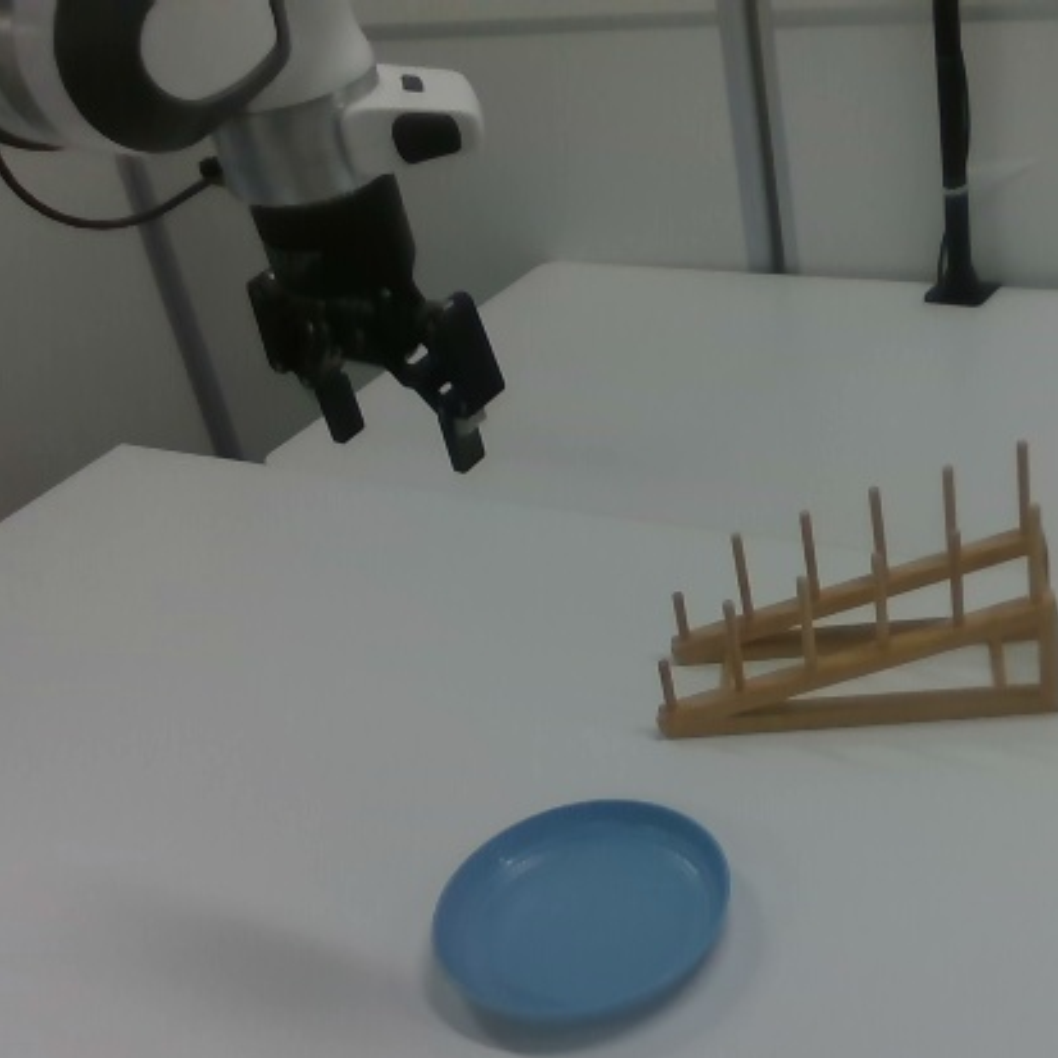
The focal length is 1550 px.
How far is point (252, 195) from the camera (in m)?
0.76
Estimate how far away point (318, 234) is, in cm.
77.2
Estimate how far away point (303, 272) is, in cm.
78.8
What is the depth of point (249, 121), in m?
0.73
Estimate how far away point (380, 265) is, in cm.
79.4
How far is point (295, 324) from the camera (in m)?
0.88
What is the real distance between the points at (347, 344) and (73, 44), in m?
0.24
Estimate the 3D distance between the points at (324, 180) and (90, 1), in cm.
14.7
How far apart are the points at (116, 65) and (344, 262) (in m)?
0.17
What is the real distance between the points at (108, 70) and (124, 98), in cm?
1.2
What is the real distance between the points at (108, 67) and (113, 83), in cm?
0.6
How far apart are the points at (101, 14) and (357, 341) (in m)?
0.23
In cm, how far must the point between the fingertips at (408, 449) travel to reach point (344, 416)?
4.6
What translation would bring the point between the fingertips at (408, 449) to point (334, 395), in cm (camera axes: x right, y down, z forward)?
-4.3, -3.1, 0.0
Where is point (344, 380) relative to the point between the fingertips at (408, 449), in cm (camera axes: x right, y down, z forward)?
-3.8, -4.1, 0.4
